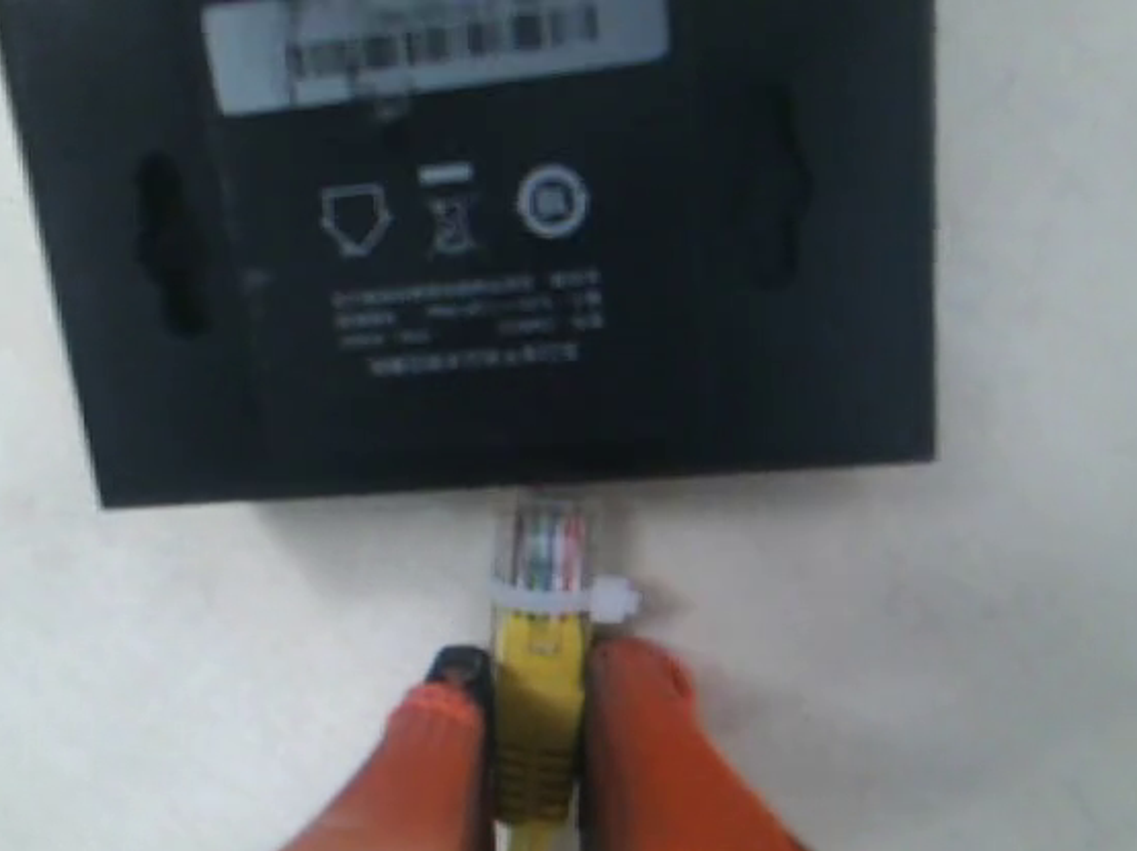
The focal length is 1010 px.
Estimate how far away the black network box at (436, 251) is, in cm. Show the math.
Real span ≈ 7.9 cm
Edges: (45, 254), (931, 249)
Apparent span = √((931 − 45)² + (254 − 249)²) = 886 px
Depth = focal length × real span ÷ apparent span = 1010 × 7.9 ÷ 886 = 9.0 cm
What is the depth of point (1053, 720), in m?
0.119
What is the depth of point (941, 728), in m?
0.121
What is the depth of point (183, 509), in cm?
12.8
